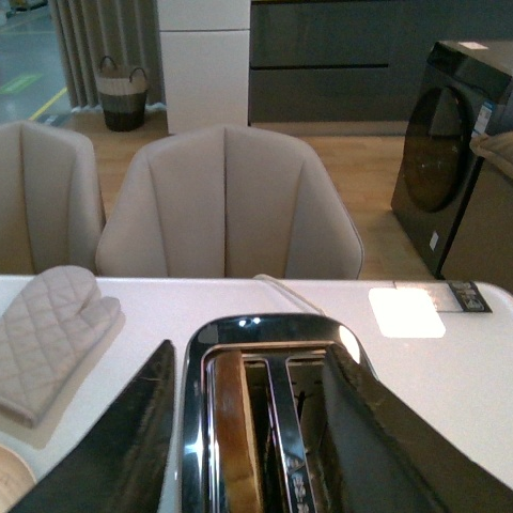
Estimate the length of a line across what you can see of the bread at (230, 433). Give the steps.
Real size ≈ 2.4 cm
Edges: (216, 435), (254, 430)
Apparent size = sqrt((254 - 216)^2 + (435 - 430)^2) = 38 px
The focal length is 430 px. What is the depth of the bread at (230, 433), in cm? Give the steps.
Distance from the camera = focal length * real size / apparent size = 430 * 2.4 / 38 = 27.2 cm
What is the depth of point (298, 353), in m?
0.35
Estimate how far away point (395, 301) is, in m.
0.68
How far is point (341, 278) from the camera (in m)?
0.80
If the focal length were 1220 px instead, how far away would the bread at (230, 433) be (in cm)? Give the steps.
Distance from the camera = focal length * real size / apparent size = 1220 * 2.4 / 38 = 77.1 cm
